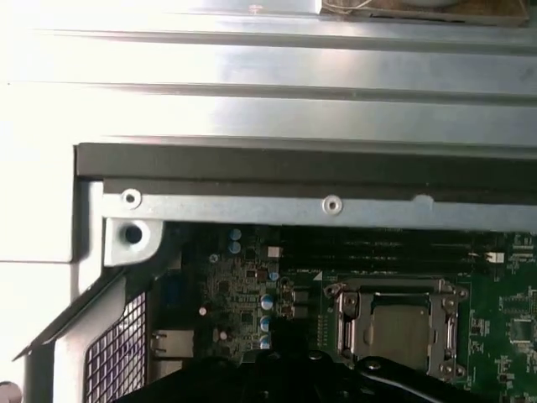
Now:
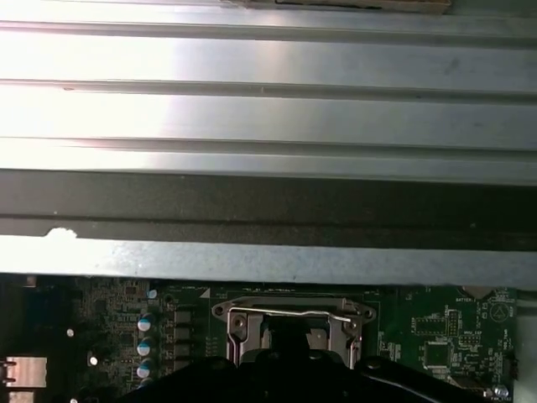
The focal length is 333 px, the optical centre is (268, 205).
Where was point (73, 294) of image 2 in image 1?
[199, 277]
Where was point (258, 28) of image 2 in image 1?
[355, 39]
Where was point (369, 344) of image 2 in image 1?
[462, 321]
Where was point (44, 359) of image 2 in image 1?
[192, 332]
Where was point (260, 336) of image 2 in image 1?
[370, 313]
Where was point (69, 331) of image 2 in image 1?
[201, 309]
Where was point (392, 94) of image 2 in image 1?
[473, 99]
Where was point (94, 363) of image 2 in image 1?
[223, 337]
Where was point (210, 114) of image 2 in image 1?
[311, 116]
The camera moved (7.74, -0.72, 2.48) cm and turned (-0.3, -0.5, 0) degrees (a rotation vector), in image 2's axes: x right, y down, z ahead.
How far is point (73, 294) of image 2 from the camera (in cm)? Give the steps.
Same point in image 1: (199, 277)
Lens distortion: small
Corrected for the turn = (199, 277) rotated by (0.3, 0.5, 0) degrees = (202, 275)
Parallax in x = 202 - 73 = 129 px
Pixels from centre = 202 - 268 = -66 px
Depth = (focal length * move right - pixels from centre * move ahead) / parallax = (333 * 7.74 - (-66) * 2.48) / 129 = (2577.42 - (-163.68)) / 129 = 2741.1 / 129 = 21.2 cm
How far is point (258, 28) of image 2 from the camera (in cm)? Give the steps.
Same point in image 1: (355, 39)
Lens distortion: small
Corrected for the turn = (355, 39) rotated by (0.3, 0.5, 0) degrees = (358, 36)
Parallax in x = 358 - 258 = 100 px
Pixels from centre = 358 - 268 = 90 px
Depth = (focal length * move right - pixels from centre * move ahead) / parallax = (333 * 7.74 - 90 * 2.48) / 100 = (2577.42 - 223.2) / 100 = 2354.22 / 100 = 23.5 cm
